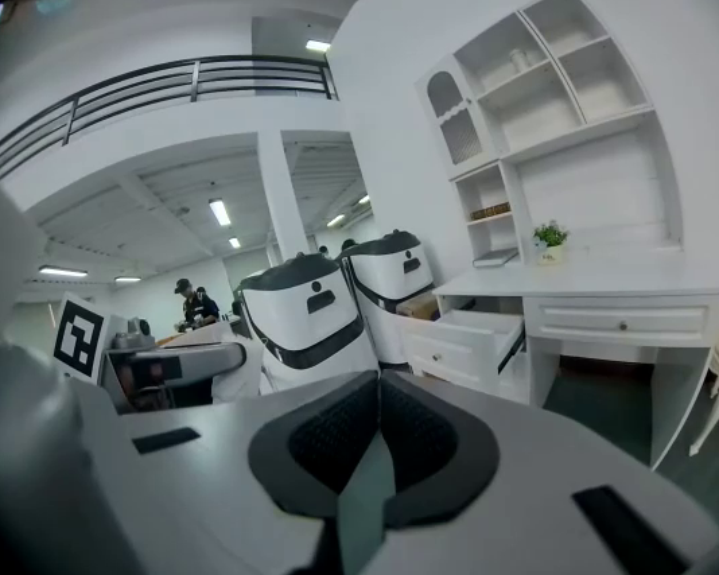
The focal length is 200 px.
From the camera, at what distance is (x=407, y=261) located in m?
1.274

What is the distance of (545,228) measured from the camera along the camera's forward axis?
0.611 metres

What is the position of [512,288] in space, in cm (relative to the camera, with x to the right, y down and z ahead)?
(51.0, 1.0, 57.5)

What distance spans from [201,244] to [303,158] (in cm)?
329.6

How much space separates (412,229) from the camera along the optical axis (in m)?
1.645

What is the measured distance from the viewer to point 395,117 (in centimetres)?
134.3

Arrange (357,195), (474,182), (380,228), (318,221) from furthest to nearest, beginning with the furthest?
(318,221), (357,195), (380,228), (474,182)

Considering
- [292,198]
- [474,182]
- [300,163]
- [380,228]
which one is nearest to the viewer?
[474,182]

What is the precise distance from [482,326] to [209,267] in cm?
552.4

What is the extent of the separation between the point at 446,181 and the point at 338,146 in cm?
206.2

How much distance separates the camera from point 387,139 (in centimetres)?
151.1

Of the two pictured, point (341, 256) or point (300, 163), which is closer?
point (341, 256)

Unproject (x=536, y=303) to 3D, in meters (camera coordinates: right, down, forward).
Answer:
(0.538, 0.057, 0.492)

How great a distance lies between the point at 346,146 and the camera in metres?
2.595

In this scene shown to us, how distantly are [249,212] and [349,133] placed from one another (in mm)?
2949

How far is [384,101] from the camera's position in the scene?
1.358m

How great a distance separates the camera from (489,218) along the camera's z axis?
0.841m

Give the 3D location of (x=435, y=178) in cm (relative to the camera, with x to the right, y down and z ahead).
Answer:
(52.8, -77.4, 126.5)

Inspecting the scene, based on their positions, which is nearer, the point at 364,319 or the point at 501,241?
the point at 501,241

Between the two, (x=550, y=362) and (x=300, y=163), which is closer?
(x=550, y=362)

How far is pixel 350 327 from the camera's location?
1.121 meters

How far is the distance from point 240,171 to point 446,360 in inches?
127.02

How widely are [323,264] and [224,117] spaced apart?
1787 millimetres
